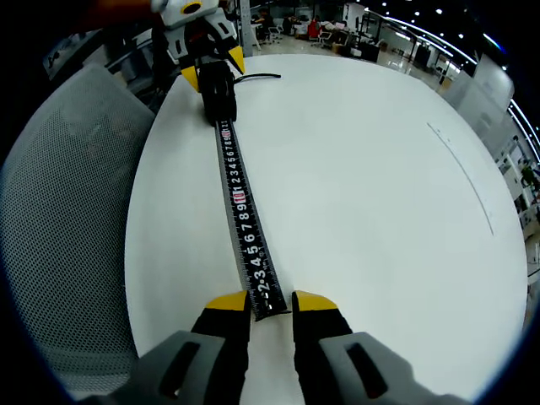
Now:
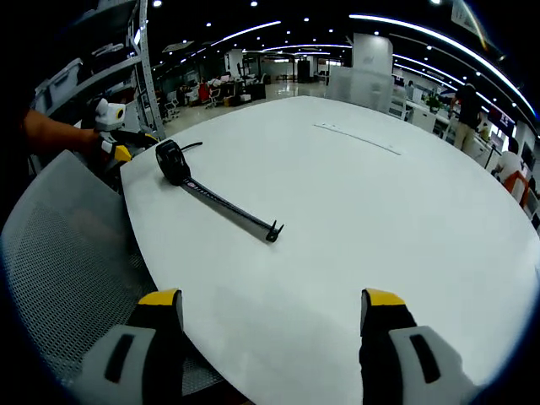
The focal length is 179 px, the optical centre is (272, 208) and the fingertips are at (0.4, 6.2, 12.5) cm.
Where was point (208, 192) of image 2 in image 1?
[235, 152]
